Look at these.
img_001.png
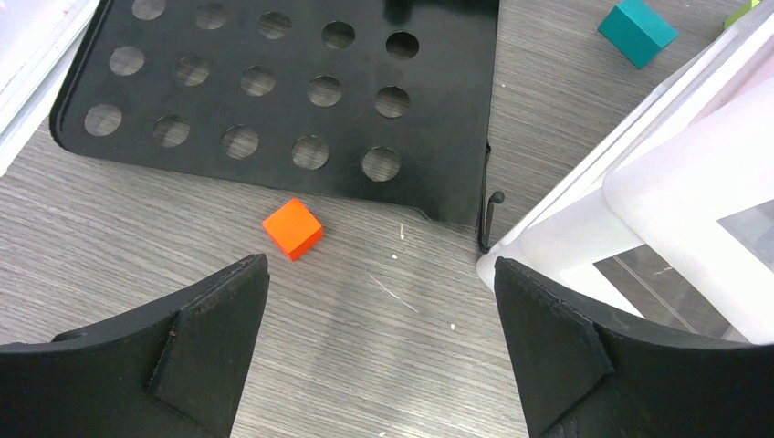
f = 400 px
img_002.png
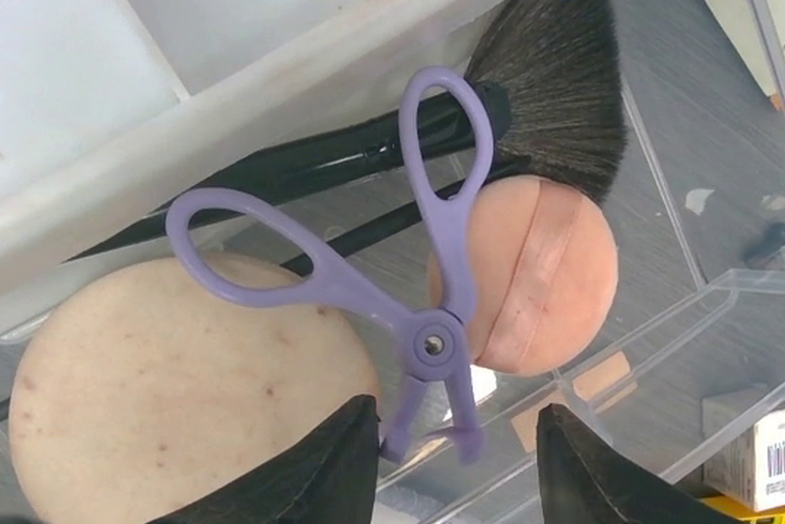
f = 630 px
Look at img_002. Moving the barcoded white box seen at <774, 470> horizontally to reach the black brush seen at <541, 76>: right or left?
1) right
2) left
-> 2
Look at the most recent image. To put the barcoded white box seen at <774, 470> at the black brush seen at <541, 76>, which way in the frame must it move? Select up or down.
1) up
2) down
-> 1
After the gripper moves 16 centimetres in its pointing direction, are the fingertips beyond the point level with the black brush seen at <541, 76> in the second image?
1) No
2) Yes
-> 2
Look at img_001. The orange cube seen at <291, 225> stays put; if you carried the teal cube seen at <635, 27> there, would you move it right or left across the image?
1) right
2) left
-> 2
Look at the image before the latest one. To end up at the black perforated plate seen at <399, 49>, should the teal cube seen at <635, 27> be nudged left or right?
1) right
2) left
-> 2
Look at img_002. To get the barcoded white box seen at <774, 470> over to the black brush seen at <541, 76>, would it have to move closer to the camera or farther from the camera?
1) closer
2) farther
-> 1
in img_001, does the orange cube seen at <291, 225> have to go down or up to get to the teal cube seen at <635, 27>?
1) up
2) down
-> 1
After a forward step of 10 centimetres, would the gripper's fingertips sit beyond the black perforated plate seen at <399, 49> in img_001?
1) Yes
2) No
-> 2
